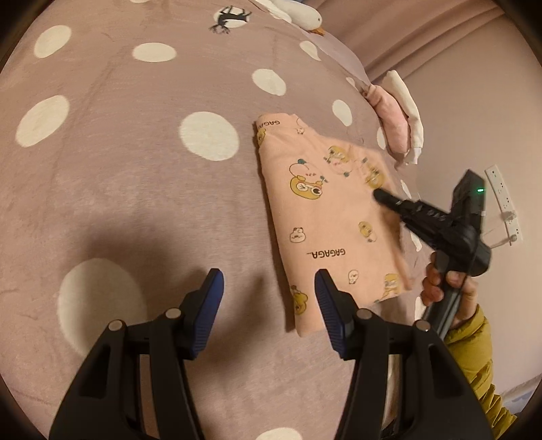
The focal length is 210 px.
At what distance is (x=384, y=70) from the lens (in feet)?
3.240

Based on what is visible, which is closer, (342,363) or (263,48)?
(342,363)

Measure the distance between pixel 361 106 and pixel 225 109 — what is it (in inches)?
15.99

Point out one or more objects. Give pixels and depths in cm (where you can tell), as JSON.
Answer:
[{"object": "pink polka-dot bedspread", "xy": [136, 169], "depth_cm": 13.2}, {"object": "power strip", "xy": [505, 203]}, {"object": "small peach garment", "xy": [325, 217], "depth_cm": 19.0}]

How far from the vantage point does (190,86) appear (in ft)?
0.664

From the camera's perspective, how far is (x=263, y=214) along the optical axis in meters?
0.190

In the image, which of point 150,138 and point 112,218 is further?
point 150,138

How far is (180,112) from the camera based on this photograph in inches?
7.07

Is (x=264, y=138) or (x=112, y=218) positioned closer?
(x=112, y=218)

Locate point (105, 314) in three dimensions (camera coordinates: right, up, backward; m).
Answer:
(-0.102, -0.057, -0.086)

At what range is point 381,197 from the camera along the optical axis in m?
0.242

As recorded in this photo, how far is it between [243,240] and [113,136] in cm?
14.8

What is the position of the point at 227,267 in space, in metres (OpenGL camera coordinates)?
(-0.033, -0.034, -0.150)

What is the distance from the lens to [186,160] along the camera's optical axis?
6.44 inches

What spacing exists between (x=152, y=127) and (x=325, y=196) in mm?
181

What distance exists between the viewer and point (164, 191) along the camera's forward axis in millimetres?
142

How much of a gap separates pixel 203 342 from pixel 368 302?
154 mm

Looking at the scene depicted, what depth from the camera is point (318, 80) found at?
368mm
